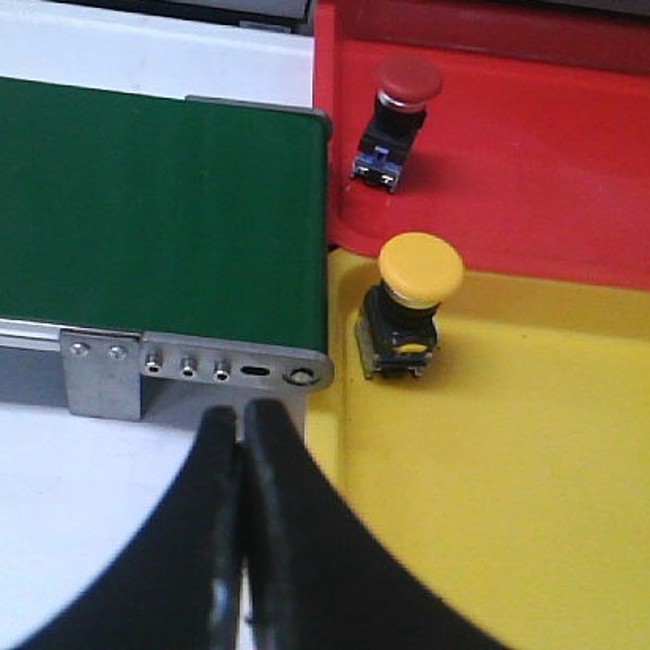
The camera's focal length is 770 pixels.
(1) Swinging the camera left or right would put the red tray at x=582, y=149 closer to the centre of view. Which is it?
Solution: right
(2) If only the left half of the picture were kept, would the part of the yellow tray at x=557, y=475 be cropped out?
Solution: yes
